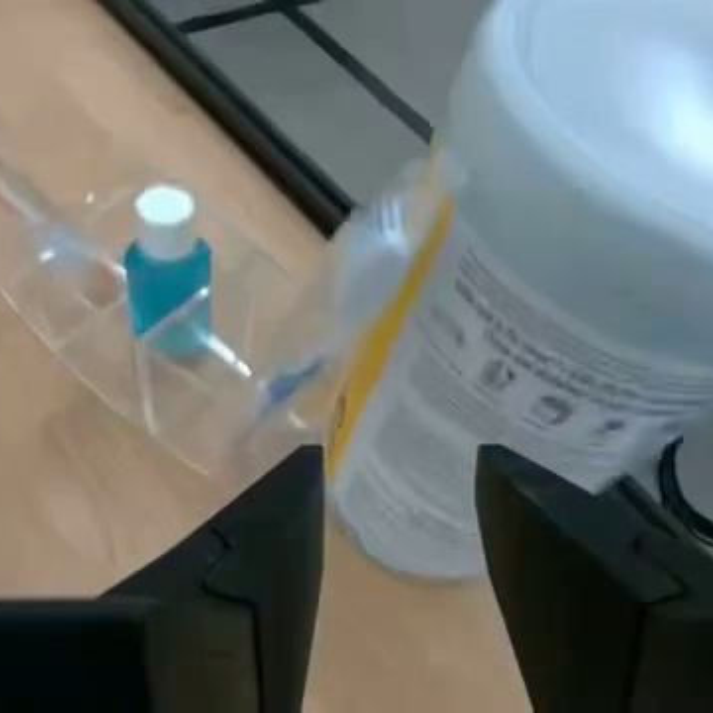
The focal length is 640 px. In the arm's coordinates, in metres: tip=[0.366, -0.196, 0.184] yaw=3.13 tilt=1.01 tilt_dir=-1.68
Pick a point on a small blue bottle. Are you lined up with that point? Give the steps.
Small blue bottle: at (169, 254)
Going straight down, the gripper lands at: (295, 679)
Offset right in the picture ≈ -0.066 m
Offset up in the picture ≈ 0.135 m
Picture right, in the arm's axes = (cos(yaw), sin(yaw)) = (cos(3.13), sin(3.13)) = (-1.000, 0.012)
Picture up, in the arm's axes = (-sin(yaw), cos(yaw)) = (-0.012, -1.000)
Move = offset right * picture right + offset up * picture up = -0.066 * (-1.000, 0.012) + 0.135 * (-0.012, -1.000) = (0.064, -0.136) m
New position = tip + move = (0.366, -0.196) + (0.064, -0.136) = (0.430, -0.332) m
Length of the move = sqrt(0.064^2 + (-0.136)^2) = 0.150 m
Lined up (within 0.02 m)? 0.150 >= 0.02, so no
